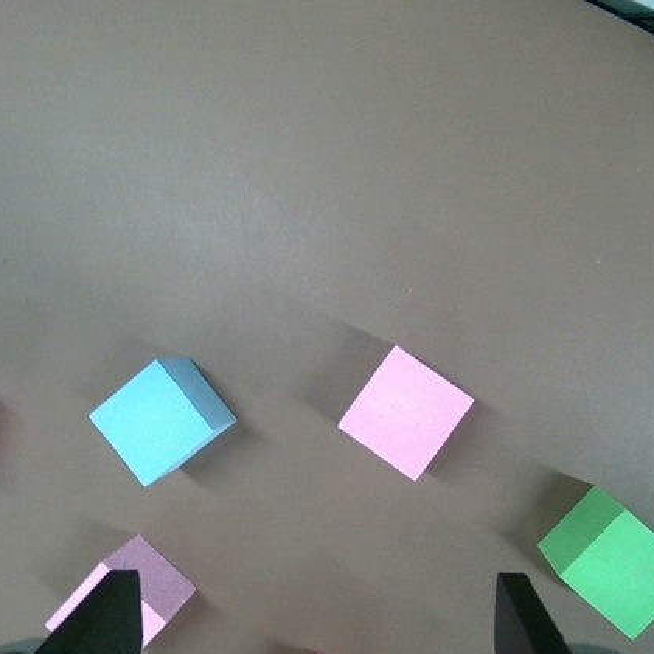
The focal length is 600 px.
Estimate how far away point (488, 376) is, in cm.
42.8
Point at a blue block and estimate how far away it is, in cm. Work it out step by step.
Pixel: (166, 415)
Edges: (118, 452), (206, 382)
Apparent size = √((206 - 118)² + (452 - 382)²) = 112 px
Actual size ≈ 7.5 cm
Depth = focal length × actual size / apparent size = 600 × 7.5 / 112 = 40.2 cm
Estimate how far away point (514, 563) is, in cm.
43.6
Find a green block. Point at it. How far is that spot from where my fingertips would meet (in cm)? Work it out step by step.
Where the fingertips would meet: at (318, 607), depth ≈ 16.4 cm
Green block: at (601, 550), depth ≈ 37.3 cm
Ahead = object depth - fingertip depth = 37.3 - 16.4 = 20.9 cm
Right of the fingertips ≈ 16.3 cm
Down from the fingertips ≈ 4.4 cm
Total distance = √(ahead² + right² + down²) = √(20.9² + 16.3² + 4.4²) = 26.9 cm
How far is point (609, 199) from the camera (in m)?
0.414
